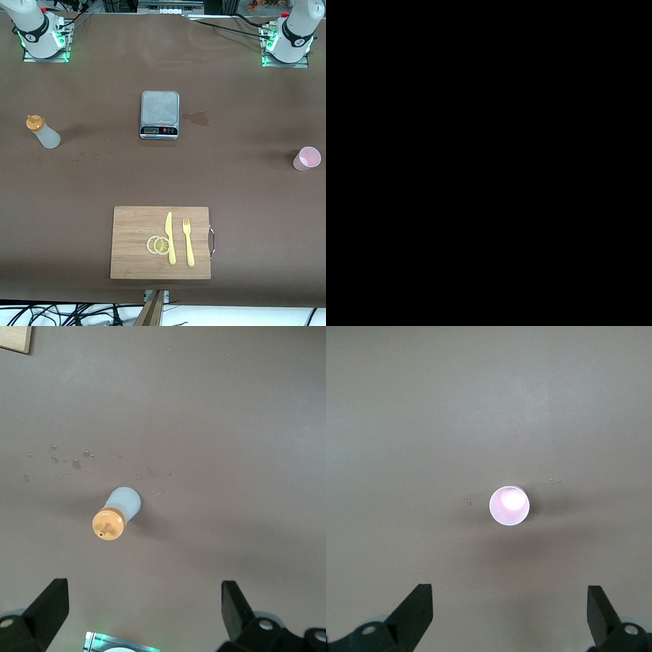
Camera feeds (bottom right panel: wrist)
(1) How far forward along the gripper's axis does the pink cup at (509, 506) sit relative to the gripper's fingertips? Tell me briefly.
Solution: Roughly 41.1 centimeters ahead of the tips.
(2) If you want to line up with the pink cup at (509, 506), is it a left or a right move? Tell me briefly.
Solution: Left, as far as I can tell.
